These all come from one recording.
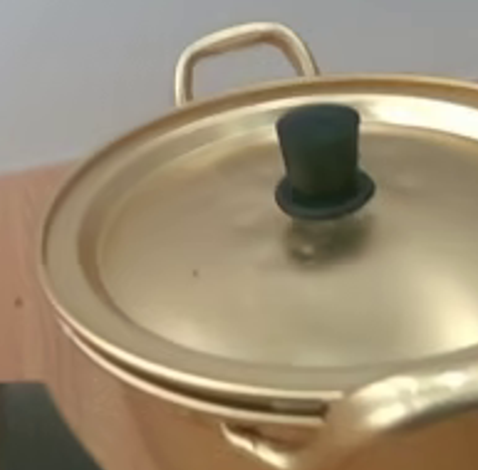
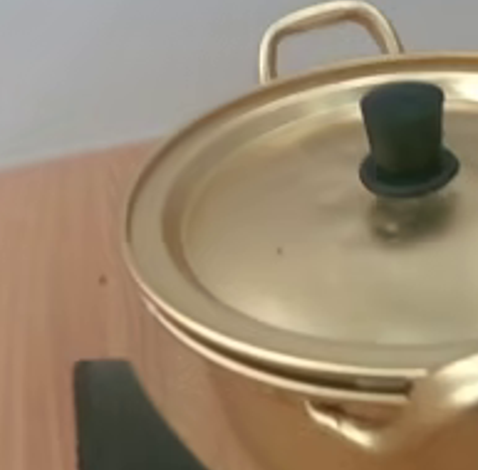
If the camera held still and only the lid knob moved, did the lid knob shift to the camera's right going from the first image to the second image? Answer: Yes.
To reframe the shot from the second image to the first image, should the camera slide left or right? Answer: Right.
